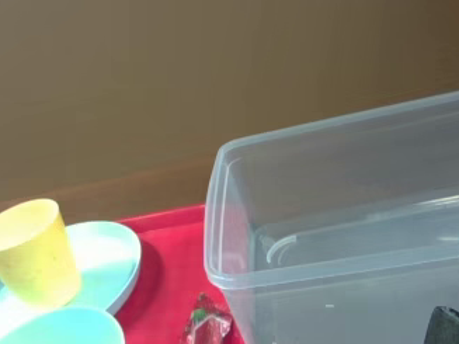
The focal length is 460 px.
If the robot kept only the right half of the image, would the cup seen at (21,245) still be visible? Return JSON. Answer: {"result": "no"}
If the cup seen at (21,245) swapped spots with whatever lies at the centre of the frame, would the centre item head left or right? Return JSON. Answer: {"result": "left"}
